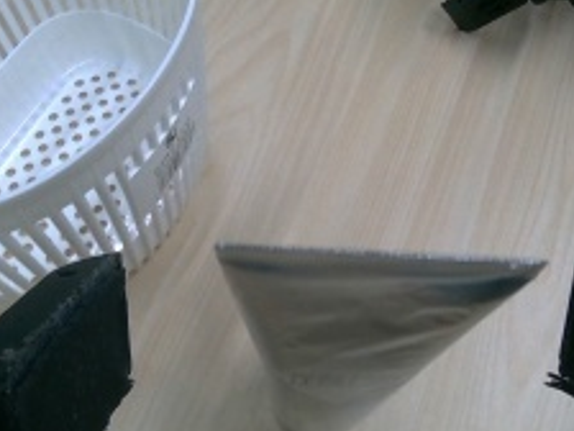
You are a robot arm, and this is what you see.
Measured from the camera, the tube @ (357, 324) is 118 millimeters away.
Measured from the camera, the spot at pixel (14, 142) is 275 millimeters away.
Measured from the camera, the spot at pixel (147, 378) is 229 millimeters away.
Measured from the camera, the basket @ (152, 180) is 203 millimeters away.
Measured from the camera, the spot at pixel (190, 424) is 221 millimeters away.
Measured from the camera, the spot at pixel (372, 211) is 270 millimeters away.
